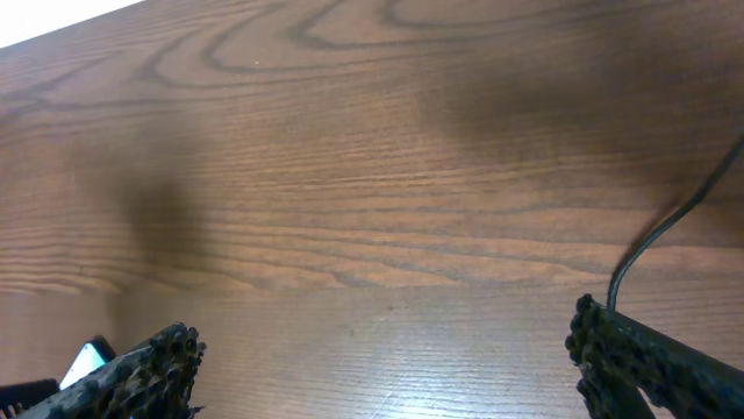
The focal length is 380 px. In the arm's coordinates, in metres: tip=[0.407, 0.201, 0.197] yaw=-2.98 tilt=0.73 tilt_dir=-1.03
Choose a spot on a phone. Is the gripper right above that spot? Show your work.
Phone: at (97, 353)
Where the gripper would land: (455, 315)
Error right in the image ≈ -0.354 m
Error up in the image ≈ -0.044 m
Image right, in the arm's axes = (cos(yaw), sin(yaw)) = (cos(-2.98), sin(-2.98)) = (-0.987, -0.161)
Image up, in the arm's axes = (-sin(yaw), cos(yaw)) = (0.161, -0.987)
Move = error right × image right + error up × image up = -0.354 × (-0.987, -0.161) + (-0.044) × (0.161, -0.987) = (0.342, 0.100) m
Target = tip + move = (0.407, 0.201) + (0.342, 0.100) = (0.749, 0.301) m
Length of the move = √(0.342² + 0.100²) = 0.356 m
Lined up (within 0.02 m)? 0.356 ≥ 0.02, so no
